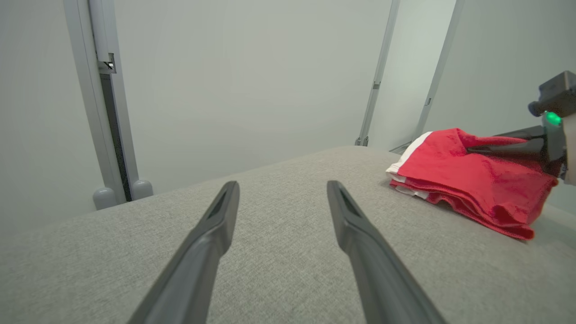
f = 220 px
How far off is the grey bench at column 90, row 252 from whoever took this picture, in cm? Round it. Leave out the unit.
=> 16
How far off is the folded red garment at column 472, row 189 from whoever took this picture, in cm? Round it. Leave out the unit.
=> 26
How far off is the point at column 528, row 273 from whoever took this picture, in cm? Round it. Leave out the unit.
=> 19
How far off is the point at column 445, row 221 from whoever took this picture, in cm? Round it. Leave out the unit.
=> 25
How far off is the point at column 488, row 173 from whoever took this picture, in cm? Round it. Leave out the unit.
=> 26
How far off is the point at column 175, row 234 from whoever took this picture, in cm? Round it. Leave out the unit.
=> 19
